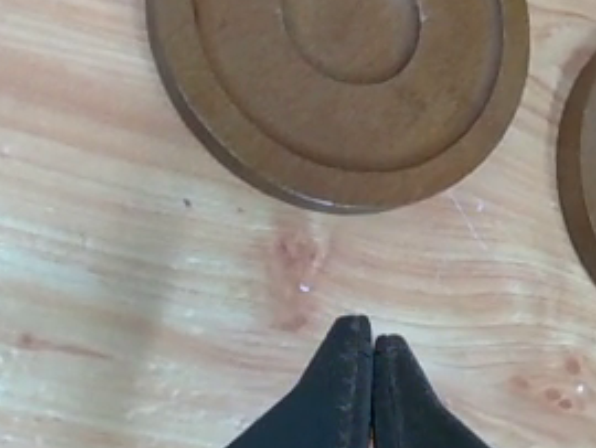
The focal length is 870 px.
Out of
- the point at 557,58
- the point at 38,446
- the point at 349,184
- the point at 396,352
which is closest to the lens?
the point at 396,352

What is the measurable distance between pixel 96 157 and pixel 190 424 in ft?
0.232

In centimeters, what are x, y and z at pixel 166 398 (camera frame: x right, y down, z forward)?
(-3.2, 4.3, 21.7)

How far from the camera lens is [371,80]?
0.238m

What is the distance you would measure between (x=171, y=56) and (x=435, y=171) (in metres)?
0.076

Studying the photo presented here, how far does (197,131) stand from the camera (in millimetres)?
223

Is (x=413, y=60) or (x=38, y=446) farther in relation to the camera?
(x=413, y=60)

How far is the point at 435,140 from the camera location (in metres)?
0.239

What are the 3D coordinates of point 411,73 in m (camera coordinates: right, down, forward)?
(0.032, -0.042, 0.240)

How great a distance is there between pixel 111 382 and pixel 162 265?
0.031 meters

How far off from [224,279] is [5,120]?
2.58 inches

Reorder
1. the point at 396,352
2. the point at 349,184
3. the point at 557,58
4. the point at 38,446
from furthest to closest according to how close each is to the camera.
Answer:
the point at 557,58 > the point at 349,184 > the point at 38,446 > the point at 396,352

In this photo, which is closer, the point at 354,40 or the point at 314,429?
the point at 314,429

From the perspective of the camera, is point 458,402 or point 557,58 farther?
point 557,58

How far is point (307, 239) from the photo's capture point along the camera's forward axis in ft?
0.766

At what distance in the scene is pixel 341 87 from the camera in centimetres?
23.3

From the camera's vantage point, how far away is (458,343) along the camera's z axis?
243 mm

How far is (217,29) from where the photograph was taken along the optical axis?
0.734 feet

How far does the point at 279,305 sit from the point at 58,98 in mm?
76

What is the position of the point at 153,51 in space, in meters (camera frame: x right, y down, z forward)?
(-0.036, -0.043, 0.221)

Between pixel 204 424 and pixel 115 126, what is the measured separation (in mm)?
78

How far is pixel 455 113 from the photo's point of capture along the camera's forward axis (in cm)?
24.2

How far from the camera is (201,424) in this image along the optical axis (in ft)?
0.719
